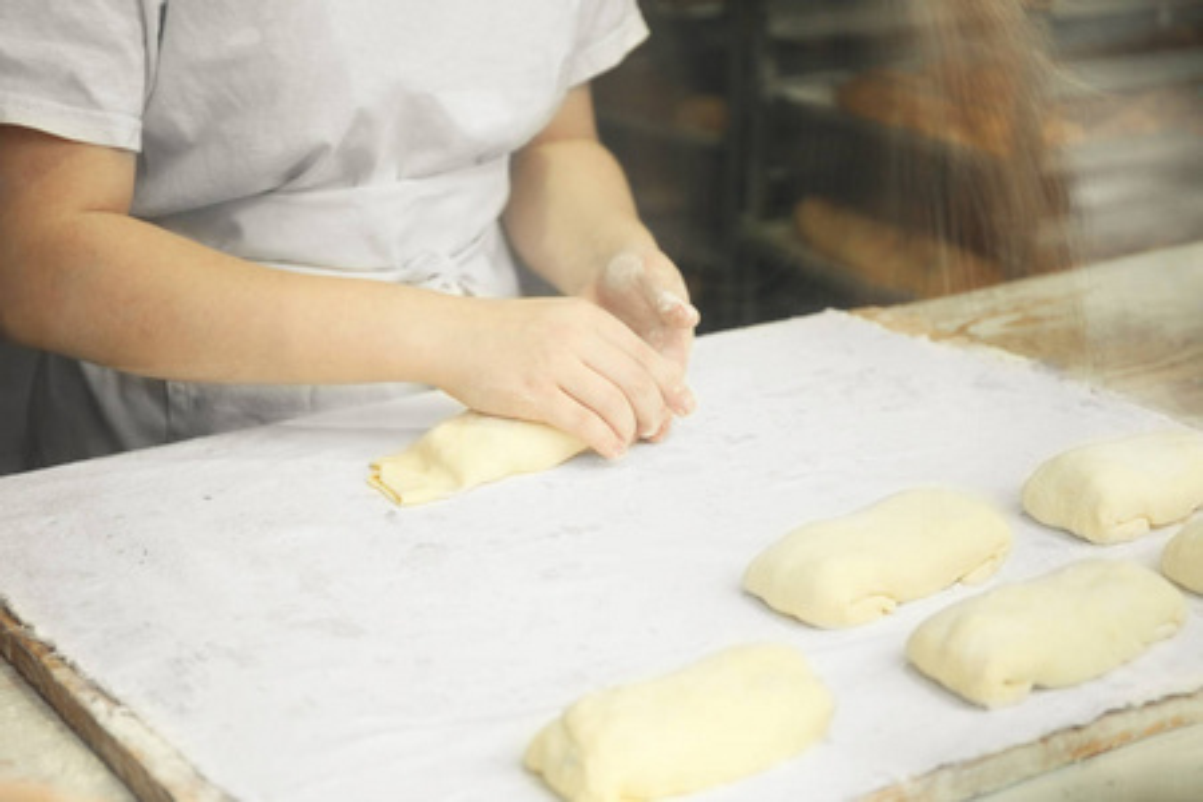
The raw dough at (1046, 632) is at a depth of 1.3 m.
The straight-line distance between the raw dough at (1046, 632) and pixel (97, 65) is 0.8 m.
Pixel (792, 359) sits 1.8 m from the camera.
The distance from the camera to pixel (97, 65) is 1.6 m.
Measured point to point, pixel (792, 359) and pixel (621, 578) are 0.4 m apart.
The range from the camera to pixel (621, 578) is 1.4 m.
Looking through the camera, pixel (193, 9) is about 1.6 m away.
